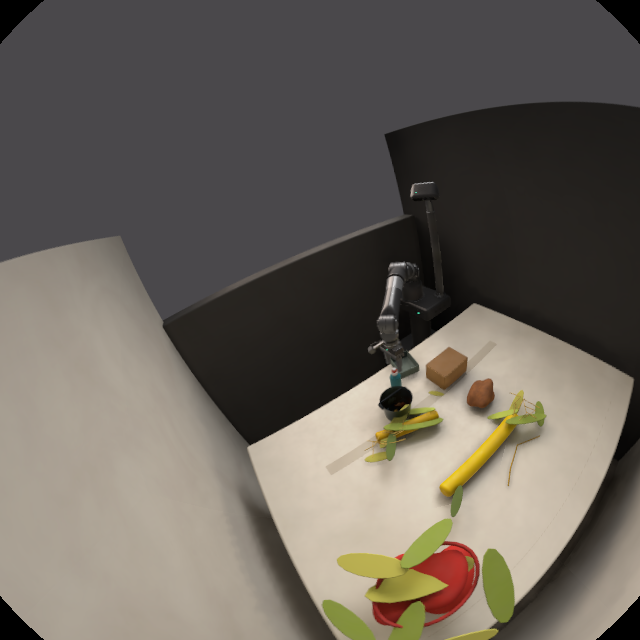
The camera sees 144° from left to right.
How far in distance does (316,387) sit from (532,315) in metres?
1.674

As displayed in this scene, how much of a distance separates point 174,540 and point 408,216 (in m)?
2.257

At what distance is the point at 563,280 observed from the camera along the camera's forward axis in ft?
3.073

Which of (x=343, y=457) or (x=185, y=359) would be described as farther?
(x=185, y=359)

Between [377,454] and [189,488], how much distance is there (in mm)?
730

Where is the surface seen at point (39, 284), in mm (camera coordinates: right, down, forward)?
(-713, -90, 357)

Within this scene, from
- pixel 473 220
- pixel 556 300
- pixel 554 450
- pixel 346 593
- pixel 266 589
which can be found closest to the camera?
pixel 346 593

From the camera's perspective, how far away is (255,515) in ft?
3.380

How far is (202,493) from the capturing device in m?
0.729

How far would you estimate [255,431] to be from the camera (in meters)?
1.878

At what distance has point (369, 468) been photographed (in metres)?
0.874

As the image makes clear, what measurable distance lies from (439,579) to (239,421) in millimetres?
1707

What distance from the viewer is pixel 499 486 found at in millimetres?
607

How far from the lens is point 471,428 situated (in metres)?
0.857

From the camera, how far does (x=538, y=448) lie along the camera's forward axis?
2.099 feet

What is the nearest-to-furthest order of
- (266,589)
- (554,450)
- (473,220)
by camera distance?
(266,589)
(554,450)
(473,220)

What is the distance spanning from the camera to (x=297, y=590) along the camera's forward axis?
71.2 centimetres

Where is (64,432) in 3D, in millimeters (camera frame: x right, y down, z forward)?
(-527, 232, 296)

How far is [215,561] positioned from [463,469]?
2.859 feet

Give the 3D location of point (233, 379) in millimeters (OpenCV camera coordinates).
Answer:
(-590, 406, 1639)

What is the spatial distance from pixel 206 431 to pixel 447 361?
1.280 m

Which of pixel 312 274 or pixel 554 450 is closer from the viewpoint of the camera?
pixel 554 450

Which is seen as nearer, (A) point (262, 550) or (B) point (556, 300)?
(A) point (262, 550)
